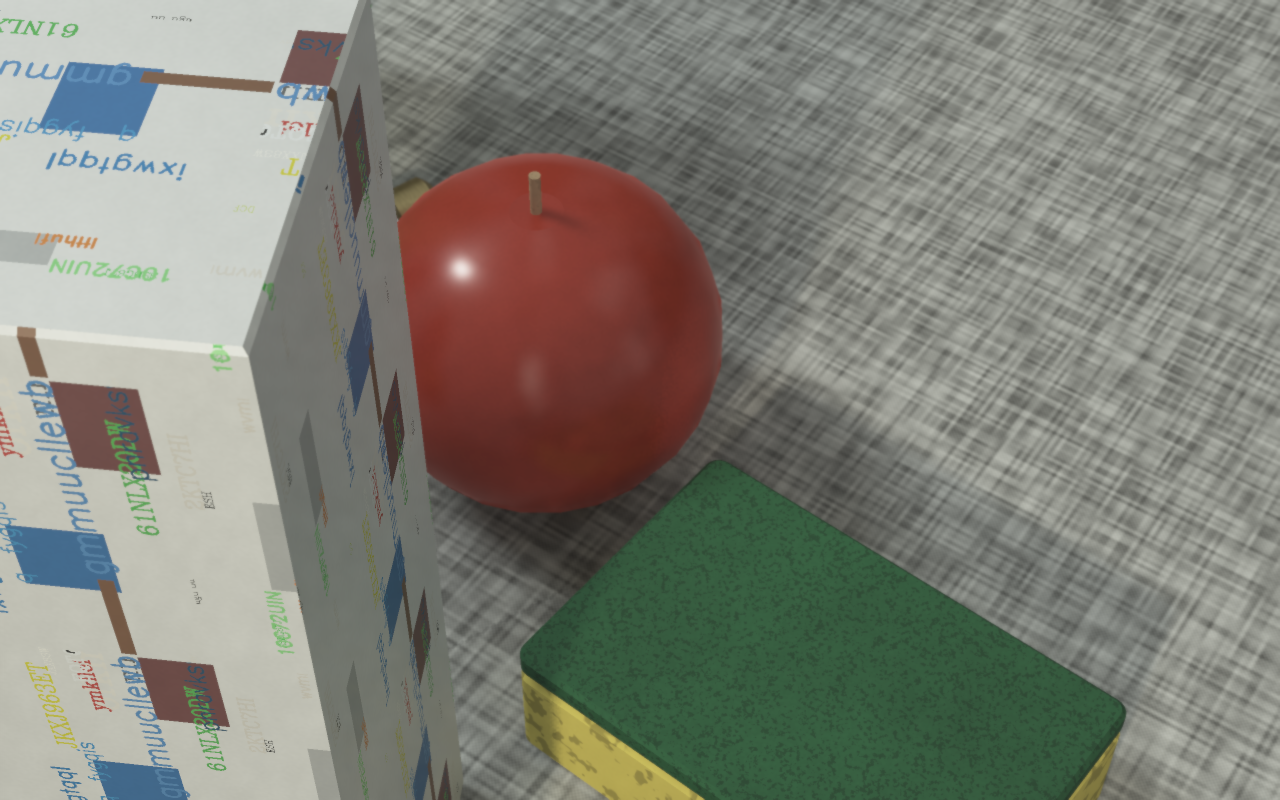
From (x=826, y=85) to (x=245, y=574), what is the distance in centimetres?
34.9

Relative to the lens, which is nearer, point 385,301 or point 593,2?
point 385,301

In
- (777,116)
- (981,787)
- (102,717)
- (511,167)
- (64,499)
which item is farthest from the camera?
(777,116)

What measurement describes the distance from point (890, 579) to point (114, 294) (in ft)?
0.73

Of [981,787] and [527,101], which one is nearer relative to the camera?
[981,787]

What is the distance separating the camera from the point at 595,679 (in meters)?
0.41

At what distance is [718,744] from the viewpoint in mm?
398

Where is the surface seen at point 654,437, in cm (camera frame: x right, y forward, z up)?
(0.3, 44.1, -0.8)

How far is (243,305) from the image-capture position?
236 millimetres

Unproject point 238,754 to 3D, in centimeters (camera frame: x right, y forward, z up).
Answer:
(-5.8, 29.8, -5.2)

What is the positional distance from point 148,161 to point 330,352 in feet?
0.12

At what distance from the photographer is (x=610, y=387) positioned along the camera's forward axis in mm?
428

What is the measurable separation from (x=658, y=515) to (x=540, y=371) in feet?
0.13

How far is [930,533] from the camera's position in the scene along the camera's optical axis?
47.3 cm

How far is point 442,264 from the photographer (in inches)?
16.98

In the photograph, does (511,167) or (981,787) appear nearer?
(981,787)

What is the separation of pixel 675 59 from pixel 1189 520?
20.3 centimetres

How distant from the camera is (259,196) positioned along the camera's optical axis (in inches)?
9.75

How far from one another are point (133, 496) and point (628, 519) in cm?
23.0

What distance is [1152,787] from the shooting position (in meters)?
0.43

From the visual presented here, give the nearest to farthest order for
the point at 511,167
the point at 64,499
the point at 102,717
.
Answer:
the point at 64,499, the point at 102,717, the point at 511,167

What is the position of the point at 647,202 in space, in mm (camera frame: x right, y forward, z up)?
(2, 446, 43)

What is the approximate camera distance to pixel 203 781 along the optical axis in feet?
1.00
